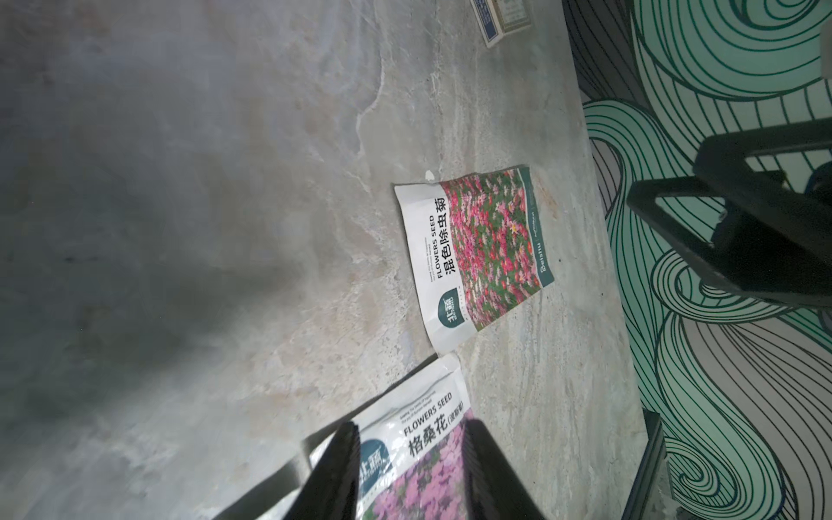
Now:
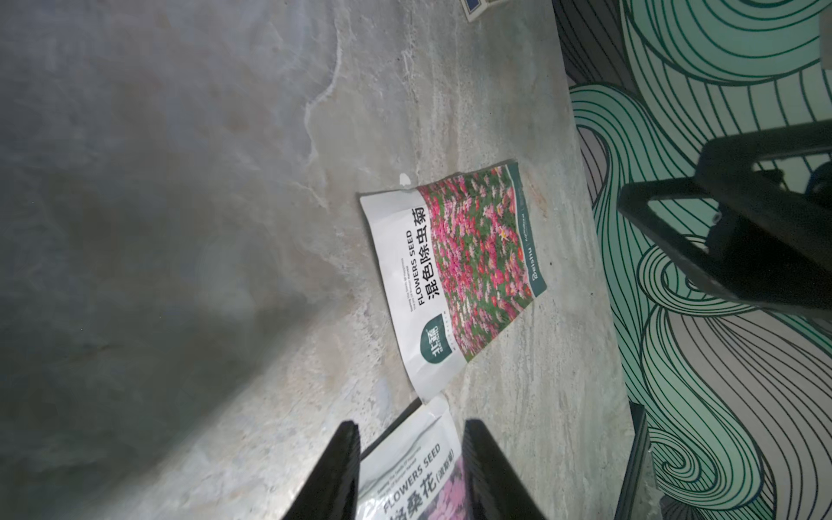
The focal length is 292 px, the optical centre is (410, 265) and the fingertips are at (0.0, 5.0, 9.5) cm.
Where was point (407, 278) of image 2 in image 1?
[429, 254]
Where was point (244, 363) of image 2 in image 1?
[308, 299]
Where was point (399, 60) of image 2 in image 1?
[428, 81]
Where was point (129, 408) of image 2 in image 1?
[237, 315]
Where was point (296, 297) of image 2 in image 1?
[345, 256]
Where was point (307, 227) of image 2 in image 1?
[354, 206]
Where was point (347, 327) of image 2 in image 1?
[381, 286]
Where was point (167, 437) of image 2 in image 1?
[258, 341]
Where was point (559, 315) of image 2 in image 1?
[566, 308]
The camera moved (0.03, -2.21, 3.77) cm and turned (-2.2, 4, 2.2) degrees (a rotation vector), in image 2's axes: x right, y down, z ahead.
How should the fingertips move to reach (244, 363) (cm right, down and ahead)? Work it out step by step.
Match in image 1: (308, 299)
Lens distortion: small
Corrected for the turn = (308, 299) rotated by (2.2, -4, -2.2) degrees = (286, 293)
Disparity in y = 293 - 363 = -70 px
Pixels from centre = 293 - 265 = 28 px
Depth = (focal length × move down - pixels from centre × move ahead) / disparity = (292 × (-2.21) - 28 × 3.77) / (-70) = (-645.32 - 105.56) / (-70) = -750.88 / (-70) = 10.7 cm
Right of the camera ≈ -6.1 cm
Down from the camera ≈ 3.4 cm
Offset = (right, down, depth) - fingertips = (-6.1, 3.4, 10.7) - (0.0, 5.0, 9.5) = (-6.1, -1.6, 1.2) cm
If I closed now, would that point be between the fingertips? no
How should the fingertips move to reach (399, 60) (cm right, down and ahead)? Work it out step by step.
Match in image 1: (428, 81)
Lens distortion: small
Corrected for the turn = (428, 81) rotated by (2.2, -4, -2.2) degrees = (400, 65)
Disparity in y = 65 - 60 = 5 px, too small to triangulate
Depth by eye ≈ 17.2 cm
Right of the camera ≈ -0.6 cm
Down from the camera ≈ -11.3 cm
Offset = (right, down, depth) - fingertips = (-0.6, -11.3, 17.2) - (0.0, 5.0, 9.5) = (-0.6, -16.3, 7.7) cm
If I closed now, would that point be between the fingertips? no
